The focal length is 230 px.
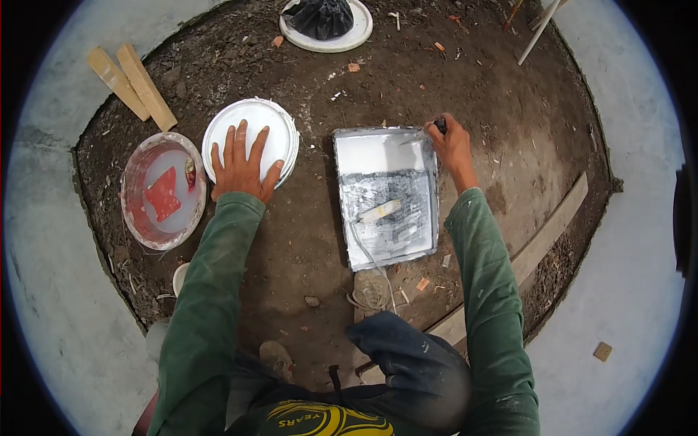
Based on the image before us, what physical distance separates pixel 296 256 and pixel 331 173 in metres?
0.24

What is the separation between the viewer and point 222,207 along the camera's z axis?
0.32 m

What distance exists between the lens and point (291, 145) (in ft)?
1.24

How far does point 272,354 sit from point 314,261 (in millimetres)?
329

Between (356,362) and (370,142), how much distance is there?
0.71 m

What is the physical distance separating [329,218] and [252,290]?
0.993ft

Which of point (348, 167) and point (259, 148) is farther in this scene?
point (348, 167)

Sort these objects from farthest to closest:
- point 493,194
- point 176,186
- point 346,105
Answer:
1. point 493,194
2. point 346,105
3. point 176,186

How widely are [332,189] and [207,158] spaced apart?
331 millimetres

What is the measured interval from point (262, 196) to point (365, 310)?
1.292 feet

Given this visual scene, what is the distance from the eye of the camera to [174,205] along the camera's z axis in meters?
0.41

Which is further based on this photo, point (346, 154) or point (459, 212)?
point (346, 154)

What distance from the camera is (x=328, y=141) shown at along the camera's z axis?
0.58 m

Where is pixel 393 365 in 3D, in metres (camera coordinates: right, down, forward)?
(0.078, 0.249, 0.319)

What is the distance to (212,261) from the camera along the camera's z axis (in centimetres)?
26.9

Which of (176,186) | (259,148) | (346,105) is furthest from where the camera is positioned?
(346,105)

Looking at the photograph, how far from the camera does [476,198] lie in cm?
33.1

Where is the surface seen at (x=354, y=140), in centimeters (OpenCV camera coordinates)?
(1.5, -21.1, 56.5)

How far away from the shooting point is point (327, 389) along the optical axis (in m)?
0.66

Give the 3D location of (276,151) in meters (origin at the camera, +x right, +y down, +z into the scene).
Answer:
(-0.127, -0.123, 0.373)

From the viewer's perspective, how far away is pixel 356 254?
1.924 ft

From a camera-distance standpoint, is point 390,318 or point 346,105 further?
point 346,105

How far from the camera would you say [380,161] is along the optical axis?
581 millimetres
